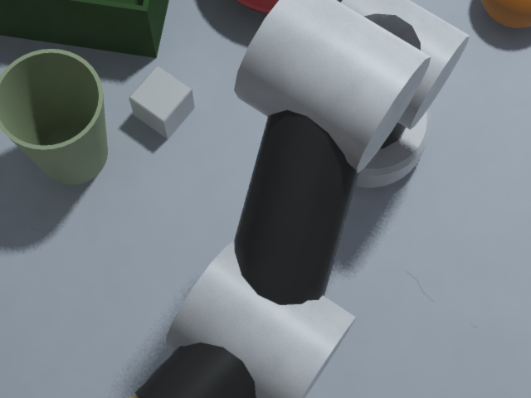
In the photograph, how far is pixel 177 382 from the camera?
1.568 feet

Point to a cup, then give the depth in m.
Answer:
[56, 114], 0.731 m

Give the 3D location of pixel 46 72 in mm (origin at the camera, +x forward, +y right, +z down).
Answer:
(681, -159, -91)

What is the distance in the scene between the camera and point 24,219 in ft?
2.385

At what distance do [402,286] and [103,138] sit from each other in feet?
0.821

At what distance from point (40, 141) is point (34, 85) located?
60 mm

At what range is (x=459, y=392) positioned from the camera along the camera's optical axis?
68.8cm

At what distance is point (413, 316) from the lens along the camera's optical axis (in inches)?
27.81

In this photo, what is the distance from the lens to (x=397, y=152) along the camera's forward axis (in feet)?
2.334

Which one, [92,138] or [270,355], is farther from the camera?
[92,138]

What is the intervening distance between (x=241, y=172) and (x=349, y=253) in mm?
106

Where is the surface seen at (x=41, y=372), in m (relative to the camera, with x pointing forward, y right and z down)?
(0.689, -0.164, 0.127)

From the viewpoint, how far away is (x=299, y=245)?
1.582ft

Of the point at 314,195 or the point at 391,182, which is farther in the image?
the point at 391,182

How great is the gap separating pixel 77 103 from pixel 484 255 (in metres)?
0.332

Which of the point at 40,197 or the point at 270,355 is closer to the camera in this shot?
the point at 270,355

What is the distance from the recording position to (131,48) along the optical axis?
2.507ft

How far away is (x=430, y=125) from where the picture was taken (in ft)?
2.370
